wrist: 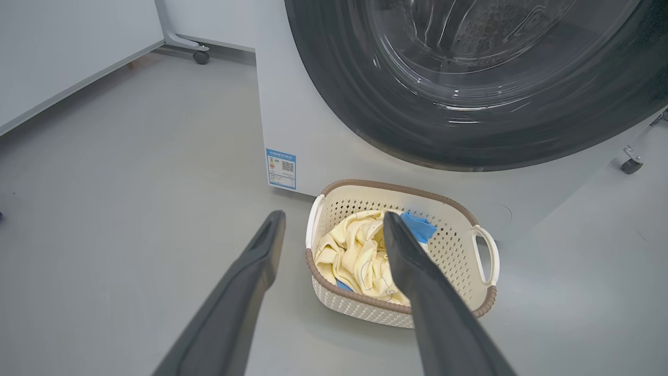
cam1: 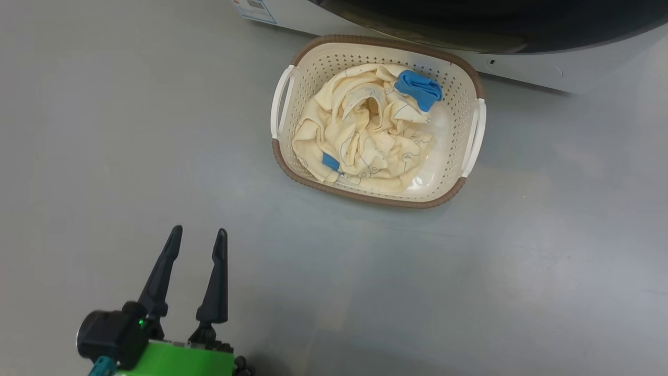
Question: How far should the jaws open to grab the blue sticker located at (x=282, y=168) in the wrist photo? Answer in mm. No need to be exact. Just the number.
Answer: 64

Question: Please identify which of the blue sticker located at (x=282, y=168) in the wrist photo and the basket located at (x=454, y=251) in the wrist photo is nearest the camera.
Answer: basket

